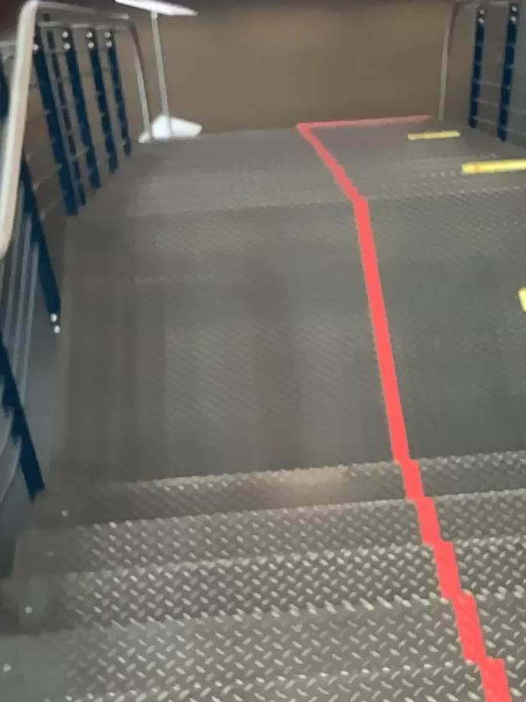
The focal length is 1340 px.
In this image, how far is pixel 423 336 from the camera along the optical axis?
4695 millimetres

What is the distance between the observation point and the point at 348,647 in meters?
2.92

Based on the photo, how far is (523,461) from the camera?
408 centimetres

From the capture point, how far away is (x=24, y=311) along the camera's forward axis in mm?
4356

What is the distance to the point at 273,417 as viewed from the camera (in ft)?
14.6

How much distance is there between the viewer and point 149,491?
4.04m

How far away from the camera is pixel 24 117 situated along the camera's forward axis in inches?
176
